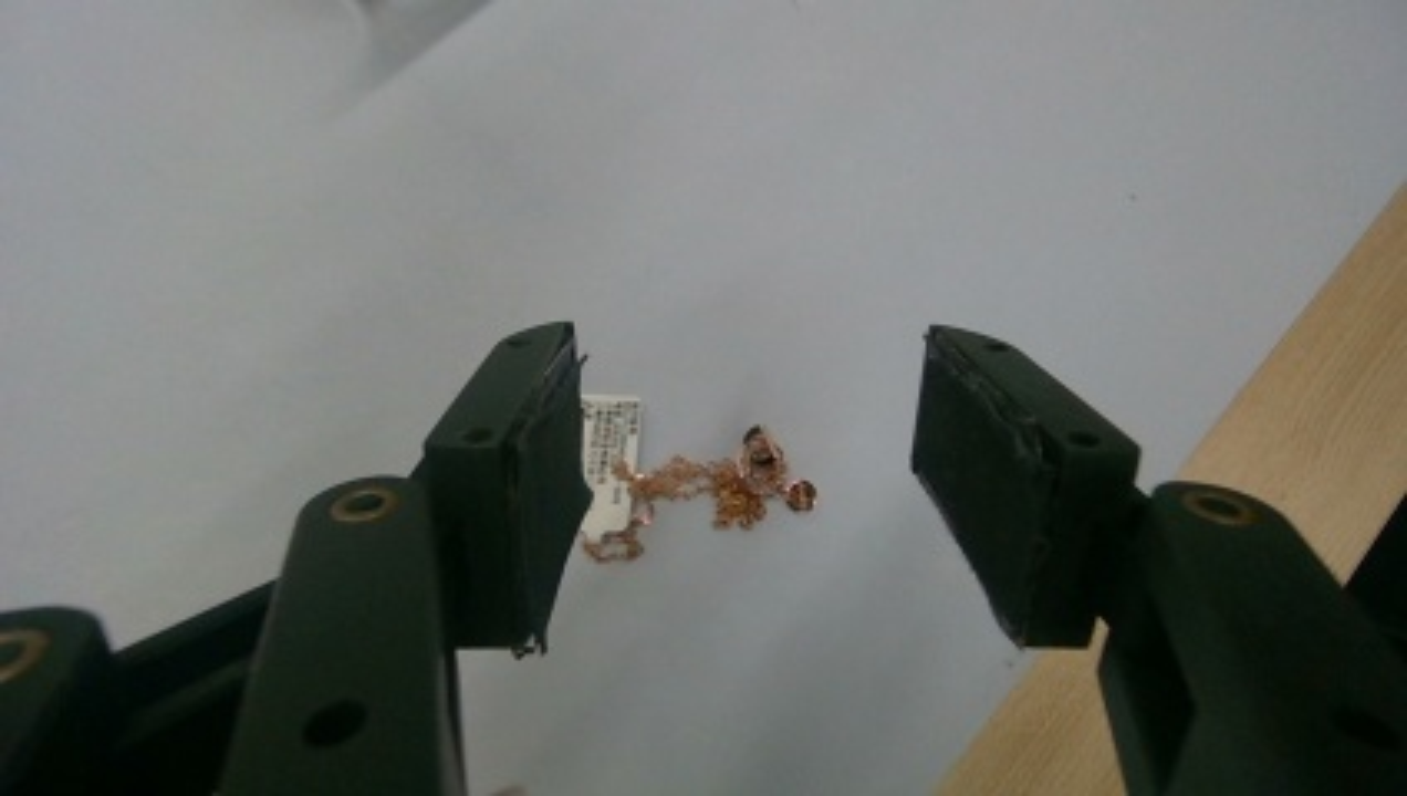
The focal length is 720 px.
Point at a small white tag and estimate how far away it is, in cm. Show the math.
Position in the image: (612, 412)
Opposite edges: (612, 396), (612, 529)
Size in the image = 529 − 396 = 133 px
Physical size ≈ 3.0 cm
Distance = focal length × physical size ÷ size in the image = 720 × 3.0 ÷ 133 = 16.2 cm
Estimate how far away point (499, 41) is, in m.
0.188
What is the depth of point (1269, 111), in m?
0.197
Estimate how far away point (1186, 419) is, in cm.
17.1
